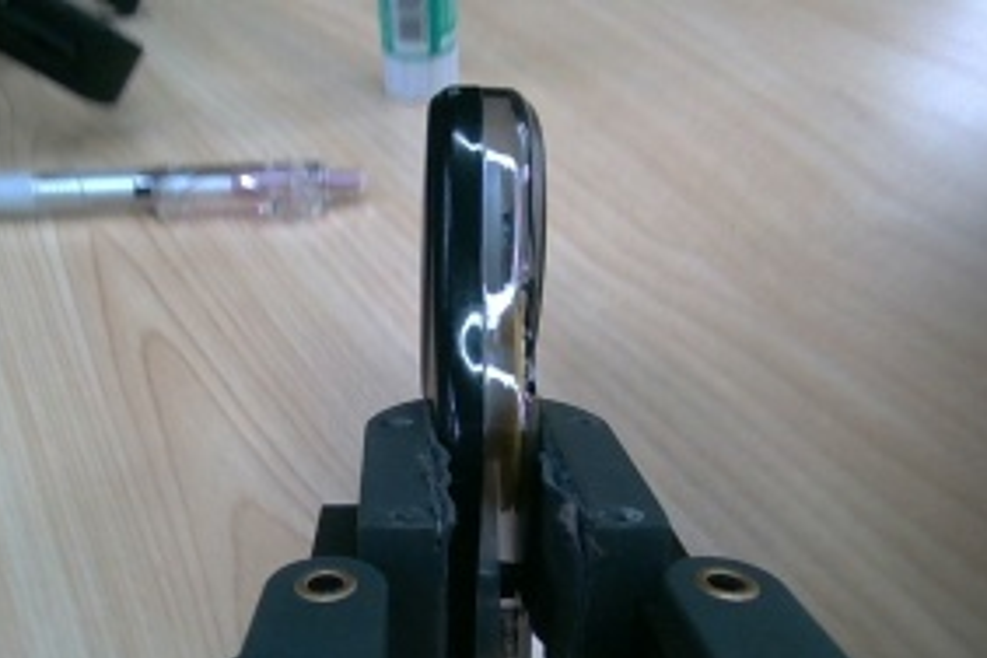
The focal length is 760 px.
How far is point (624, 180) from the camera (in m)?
0.219
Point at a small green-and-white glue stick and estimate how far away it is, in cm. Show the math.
Position in the image: (418, 43)
Edges: (383, 49), (456, 49)
Span in the image = 456 - 383 = 73 px
True span ≈ 2.3 cm
Depth = focal length · true span / span in the image = 760 · 2.3 / 73 = 23.9 cm
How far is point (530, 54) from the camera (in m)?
0.268
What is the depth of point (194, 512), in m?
0.157
